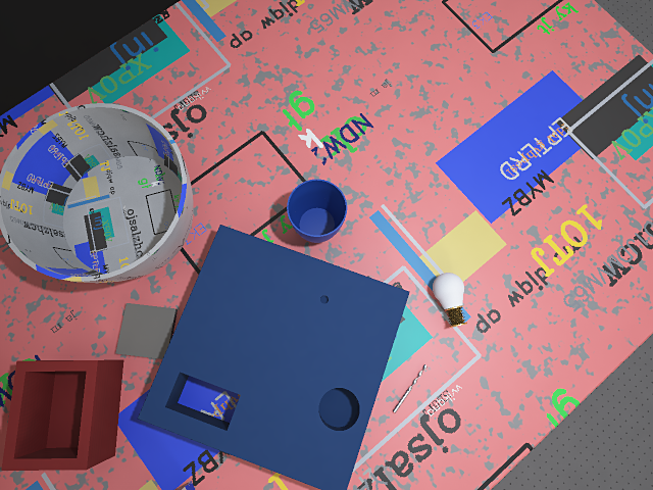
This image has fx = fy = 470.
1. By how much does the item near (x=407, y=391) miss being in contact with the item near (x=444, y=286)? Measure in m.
~0.04m
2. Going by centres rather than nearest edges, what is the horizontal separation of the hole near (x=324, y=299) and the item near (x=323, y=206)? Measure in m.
~0.08m
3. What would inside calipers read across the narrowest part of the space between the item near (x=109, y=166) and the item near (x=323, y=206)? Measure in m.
~0.08m
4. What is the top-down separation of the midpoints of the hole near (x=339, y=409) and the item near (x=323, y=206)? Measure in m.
~0.17m
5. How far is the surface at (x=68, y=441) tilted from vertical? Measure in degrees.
~90°
